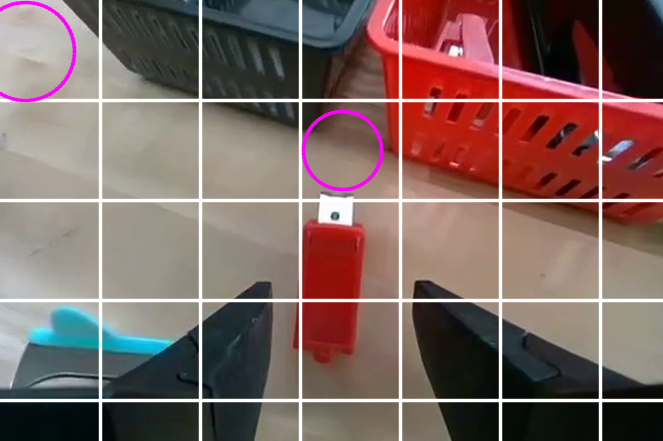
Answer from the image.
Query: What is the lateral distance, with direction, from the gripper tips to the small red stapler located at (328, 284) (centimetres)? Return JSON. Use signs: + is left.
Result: {"left_cm": 0.6}
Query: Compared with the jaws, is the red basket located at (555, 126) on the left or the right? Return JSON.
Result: {"estimate": "right"}
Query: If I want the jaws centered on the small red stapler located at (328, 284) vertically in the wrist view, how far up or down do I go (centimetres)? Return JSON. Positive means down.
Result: {"down_cm": -0.3}
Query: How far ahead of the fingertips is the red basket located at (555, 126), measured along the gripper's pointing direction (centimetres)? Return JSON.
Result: {"estimate_cm": 1.3}
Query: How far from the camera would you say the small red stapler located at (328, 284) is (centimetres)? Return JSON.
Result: {"estimate_cm": 10.9}
